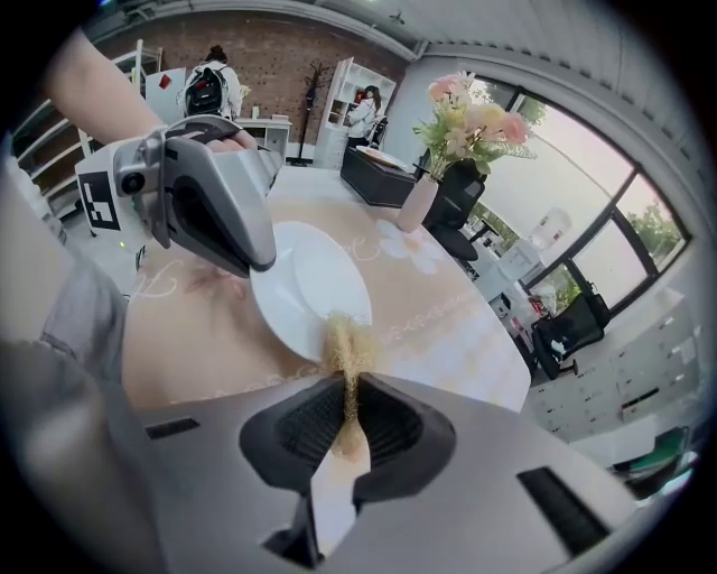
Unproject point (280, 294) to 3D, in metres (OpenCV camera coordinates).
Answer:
(-0.051, 0.003, 0.112)

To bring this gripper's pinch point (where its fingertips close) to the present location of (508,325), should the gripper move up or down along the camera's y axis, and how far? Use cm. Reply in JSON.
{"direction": "down", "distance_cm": 33.4}

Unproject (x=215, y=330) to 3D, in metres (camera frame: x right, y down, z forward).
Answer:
(-0.142, 0.041, 0.143)

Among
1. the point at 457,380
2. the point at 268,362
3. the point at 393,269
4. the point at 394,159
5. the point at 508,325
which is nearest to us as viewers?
the point at 268,362

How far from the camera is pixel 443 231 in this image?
1.34 metres

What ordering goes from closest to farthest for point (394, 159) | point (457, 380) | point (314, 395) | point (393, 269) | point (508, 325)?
point (314, 395) → point (457, 380) → point (393, 269) → point (394, 159) → point (508, 325)

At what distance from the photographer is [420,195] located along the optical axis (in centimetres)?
31.4

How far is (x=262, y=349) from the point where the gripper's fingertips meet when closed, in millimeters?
94

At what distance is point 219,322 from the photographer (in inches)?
5.83

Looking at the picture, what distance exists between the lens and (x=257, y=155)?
0.290ft

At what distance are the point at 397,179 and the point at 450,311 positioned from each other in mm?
327

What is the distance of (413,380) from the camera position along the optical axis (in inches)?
6.94

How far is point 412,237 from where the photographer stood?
0.37 meters

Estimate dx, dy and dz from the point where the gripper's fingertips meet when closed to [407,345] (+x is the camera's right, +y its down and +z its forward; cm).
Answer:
(7.3, 1.7, 9.5)

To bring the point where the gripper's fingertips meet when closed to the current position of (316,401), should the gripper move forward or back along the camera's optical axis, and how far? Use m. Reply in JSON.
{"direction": "back", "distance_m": 0.033}

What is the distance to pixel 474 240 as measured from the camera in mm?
1423

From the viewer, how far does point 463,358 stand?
21.6 cm

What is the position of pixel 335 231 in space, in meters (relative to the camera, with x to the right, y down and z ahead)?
(-0.034, -0.105, 0.294)

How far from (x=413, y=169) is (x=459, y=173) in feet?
4.36

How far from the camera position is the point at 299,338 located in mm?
111

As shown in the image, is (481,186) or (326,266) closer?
(326,266)

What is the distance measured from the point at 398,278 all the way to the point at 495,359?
0.23 metres

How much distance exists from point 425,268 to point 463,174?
1695 mm

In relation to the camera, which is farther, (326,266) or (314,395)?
(326,266)

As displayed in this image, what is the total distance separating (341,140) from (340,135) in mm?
86

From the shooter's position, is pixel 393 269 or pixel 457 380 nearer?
pixel 457 380

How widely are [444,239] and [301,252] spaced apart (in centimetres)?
142.1
